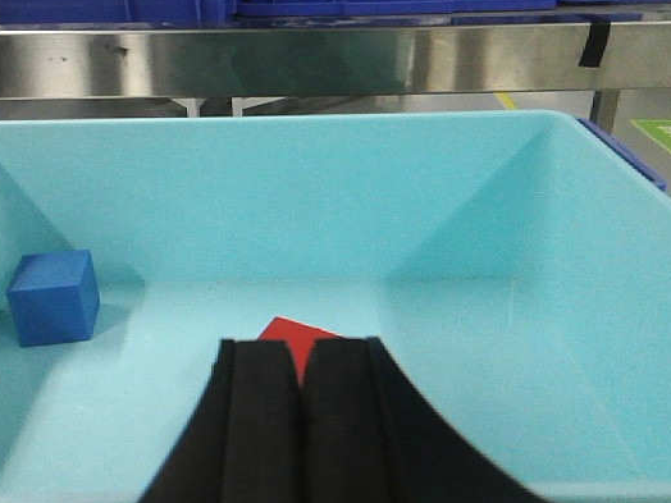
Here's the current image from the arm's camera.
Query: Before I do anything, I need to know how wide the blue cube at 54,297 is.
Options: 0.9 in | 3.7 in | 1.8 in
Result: 1.8 in
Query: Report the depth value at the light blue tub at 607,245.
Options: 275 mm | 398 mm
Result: 275 mm
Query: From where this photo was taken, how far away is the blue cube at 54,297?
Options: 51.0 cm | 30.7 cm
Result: 30.7 cm
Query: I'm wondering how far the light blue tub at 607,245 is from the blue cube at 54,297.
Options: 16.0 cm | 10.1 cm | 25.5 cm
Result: 25.5 cm
